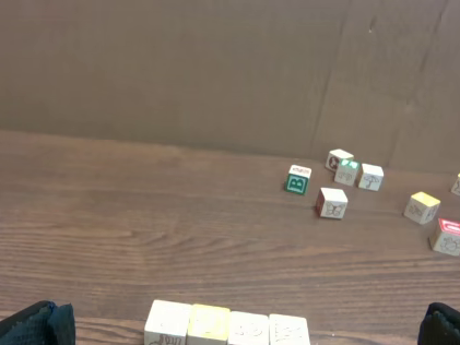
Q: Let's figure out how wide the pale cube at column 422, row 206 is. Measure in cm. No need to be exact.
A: 4 centimeters
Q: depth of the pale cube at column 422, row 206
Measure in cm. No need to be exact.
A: 47 centimeters
